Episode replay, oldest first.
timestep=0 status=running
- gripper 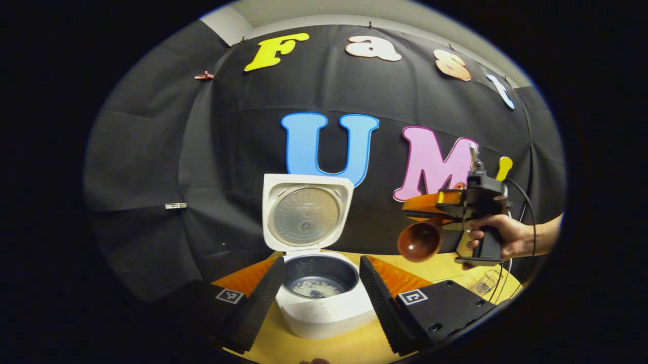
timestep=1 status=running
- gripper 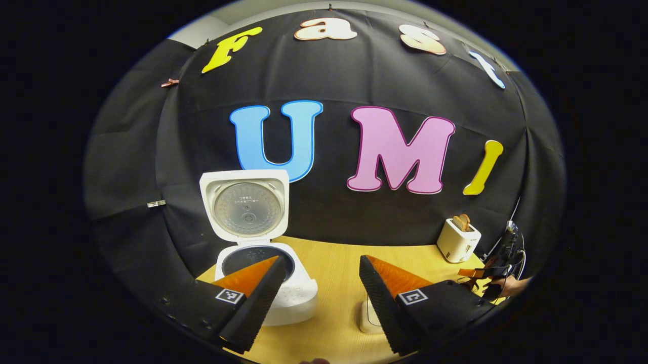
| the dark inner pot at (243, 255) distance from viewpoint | 16.9 inches |
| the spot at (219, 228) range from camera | 15.8 inches |
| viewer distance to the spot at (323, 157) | 20.4 inches |
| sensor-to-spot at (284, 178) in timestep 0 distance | 14.3 inches |
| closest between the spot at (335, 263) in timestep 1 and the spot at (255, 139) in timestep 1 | the spot at (255, 139) in timestep 1 |
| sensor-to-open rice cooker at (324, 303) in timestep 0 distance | 9.7 inches |
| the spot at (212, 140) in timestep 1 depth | 20.7 inches |
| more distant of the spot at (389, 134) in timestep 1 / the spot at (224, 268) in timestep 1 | the spot at (389, 134) in timestep 1 |
